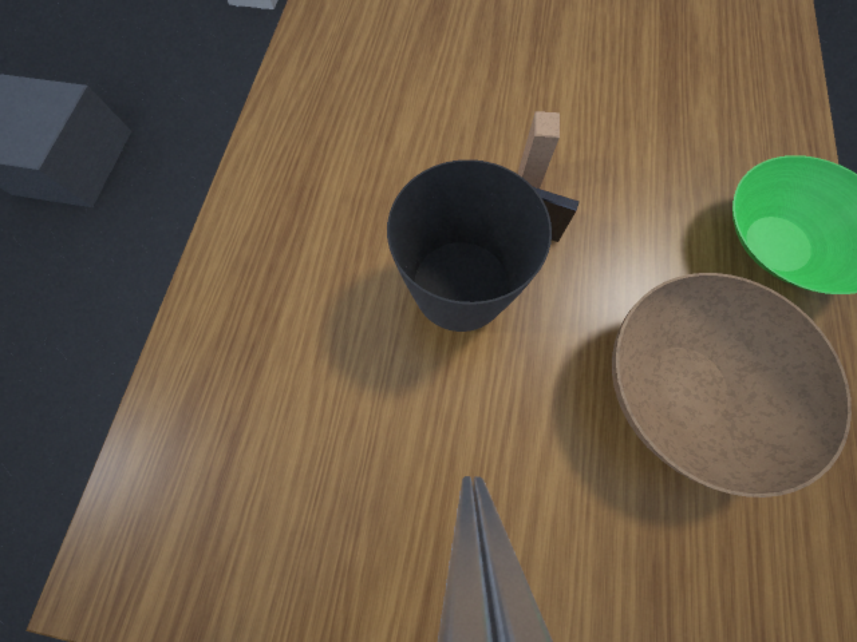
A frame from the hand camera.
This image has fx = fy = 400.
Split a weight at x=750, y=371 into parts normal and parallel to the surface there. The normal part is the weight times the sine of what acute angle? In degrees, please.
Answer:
52°
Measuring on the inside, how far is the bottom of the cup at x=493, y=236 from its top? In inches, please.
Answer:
3.2 in
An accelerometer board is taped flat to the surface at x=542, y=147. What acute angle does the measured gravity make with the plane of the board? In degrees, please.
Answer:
0°
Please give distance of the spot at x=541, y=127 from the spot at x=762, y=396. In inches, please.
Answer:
9.3 in
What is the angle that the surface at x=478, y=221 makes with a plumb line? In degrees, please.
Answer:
8°
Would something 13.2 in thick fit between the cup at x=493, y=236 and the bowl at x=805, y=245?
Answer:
No
